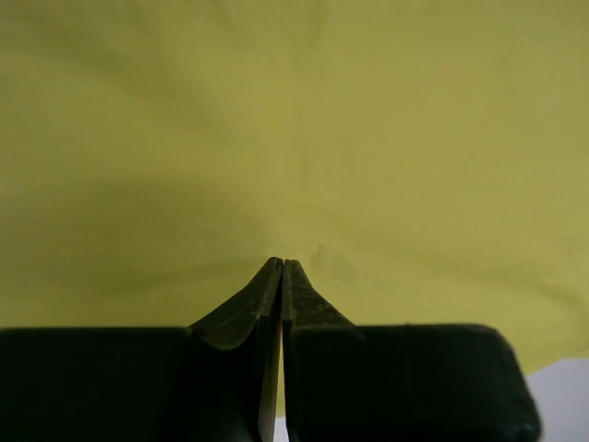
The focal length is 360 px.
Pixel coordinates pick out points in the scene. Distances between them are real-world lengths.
[INFO] pixel (574, 284) distance from pixel (268, 119): 9.3 inches
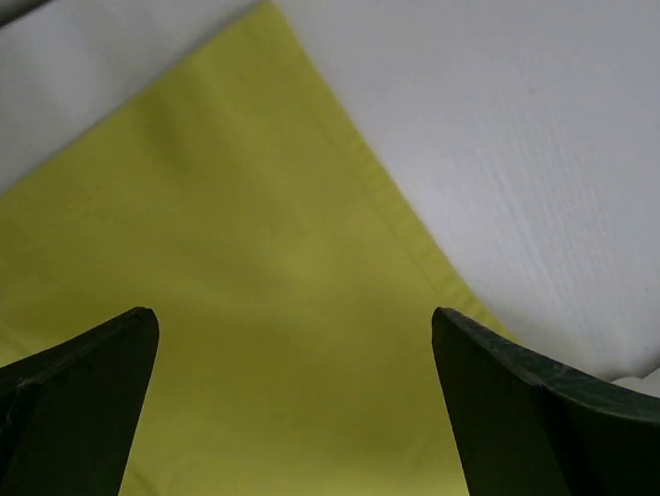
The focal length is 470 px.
[INFO] pixel (502, 418) distance from pixel (643, 115): 9.1 inches
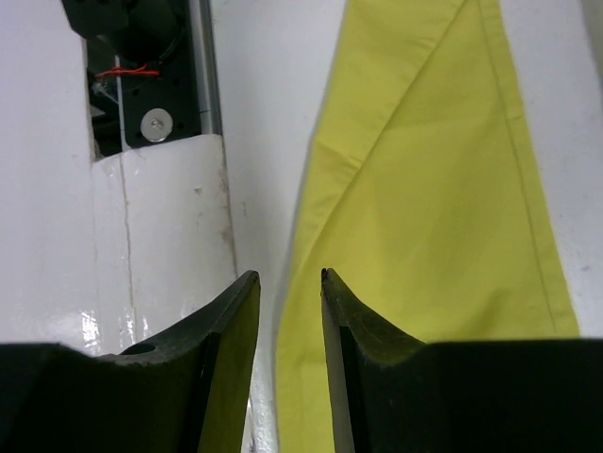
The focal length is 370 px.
[INFO] pixel (550, 176) distance from pixel (433, 37): 5.4 inches
